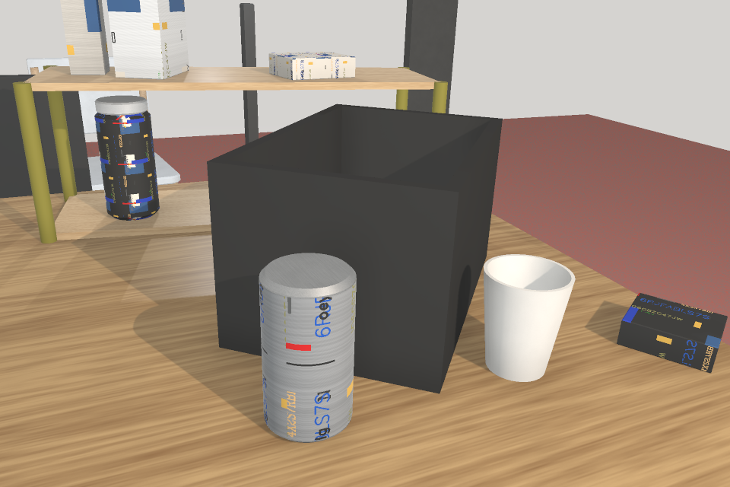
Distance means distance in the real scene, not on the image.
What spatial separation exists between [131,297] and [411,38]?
2.650 meters

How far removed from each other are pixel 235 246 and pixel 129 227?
341mm

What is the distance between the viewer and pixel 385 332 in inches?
19.40

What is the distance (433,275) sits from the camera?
1.517 ft

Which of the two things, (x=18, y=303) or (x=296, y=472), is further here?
(x=18, y=303)

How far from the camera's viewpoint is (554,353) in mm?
560

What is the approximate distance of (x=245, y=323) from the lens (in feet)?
1.747

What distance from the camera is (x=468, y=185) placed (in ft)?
1.570

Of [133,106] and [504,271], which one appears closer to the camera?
[504,271]

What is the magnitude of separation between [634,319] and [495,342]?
5.99 inches

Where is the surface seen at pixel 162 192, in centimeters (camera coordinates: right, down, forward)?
(-30.3, -7.6, 92.3)

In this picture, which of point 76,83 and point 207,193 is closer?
point 76,83

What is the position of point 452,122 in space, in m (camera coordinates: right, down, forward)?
(0.101, -0.138, 0.707)

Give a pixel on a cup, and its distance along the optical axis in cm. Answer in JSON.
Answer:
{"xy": [523, 313], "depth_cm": 48.4}

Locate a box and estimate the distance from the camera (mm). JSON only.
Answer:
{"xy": [312, 65], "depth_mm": 789}

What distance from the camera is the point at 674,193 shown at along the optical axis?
3906mm

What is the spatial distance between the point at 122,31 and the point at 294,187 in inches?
16.05

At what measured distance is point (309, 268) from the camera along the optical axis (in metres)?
0.420

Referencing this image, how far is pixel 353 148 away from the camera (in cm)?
75.5
